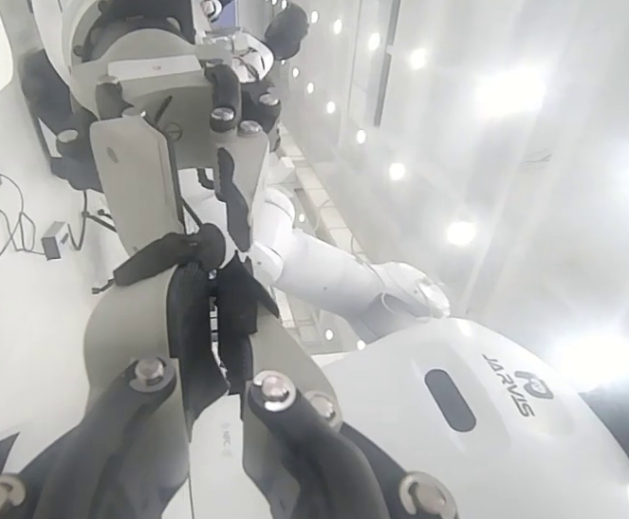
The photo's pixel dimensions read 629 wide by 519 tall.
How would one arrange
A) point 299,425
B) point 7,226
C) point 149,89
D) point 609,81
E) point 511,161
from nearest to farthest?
point 299,425 → point 149,89 → point 7,226 → point 609,81 → point 511,161

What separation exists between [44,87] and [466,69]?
212.66 inches

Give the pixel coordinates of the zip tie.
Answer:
(158, 260)

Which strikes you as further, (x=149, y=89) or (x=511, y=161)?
(x=511, y=161)

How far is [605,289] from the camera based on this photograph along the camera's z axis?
504.9cm

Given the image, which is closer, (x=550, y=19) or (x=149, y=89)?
(x=149, y=89)

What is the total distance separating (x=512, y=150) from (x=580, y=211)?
1045 mm

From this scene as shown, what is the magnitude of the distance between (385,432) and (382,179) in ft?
24.237

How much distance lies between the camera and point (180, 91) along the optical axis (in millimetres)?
195

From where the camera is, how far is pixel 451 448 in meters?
0.413

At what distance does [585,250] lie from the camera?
16.956 feet

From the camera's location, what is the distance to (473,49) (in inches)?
236.20

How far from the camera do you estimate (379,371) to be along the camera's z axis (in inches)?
19.30

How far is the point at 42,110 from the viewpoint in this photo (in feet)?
6.878

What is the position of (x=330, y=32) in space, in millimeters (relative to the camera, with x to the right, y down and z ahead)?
(130, -3824, 7642)

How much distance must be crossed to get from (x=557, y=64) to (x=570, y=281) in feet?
7.557

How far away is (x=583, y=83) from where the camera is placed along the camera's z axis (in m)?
5.058

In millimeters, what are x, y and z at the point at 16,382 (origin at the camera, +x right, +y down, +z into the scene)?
(-1354, 562, 1638)
